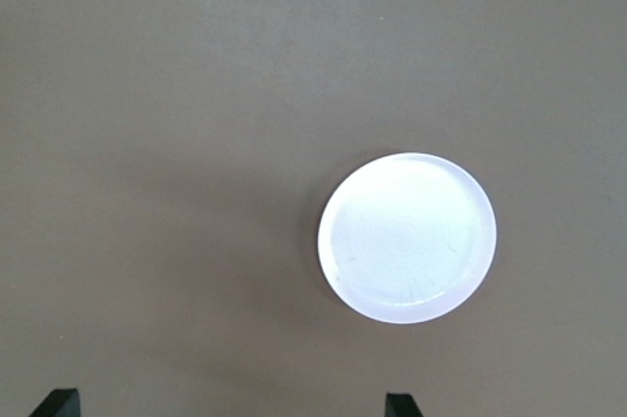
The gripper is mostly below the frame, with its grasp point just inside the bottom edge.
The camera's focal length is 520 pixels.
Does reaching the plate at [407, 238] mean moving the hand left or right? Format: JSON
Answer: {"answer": "right"}
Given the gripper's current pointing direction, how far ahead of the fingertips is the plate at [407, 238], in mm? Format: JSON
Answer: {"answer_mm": 394}
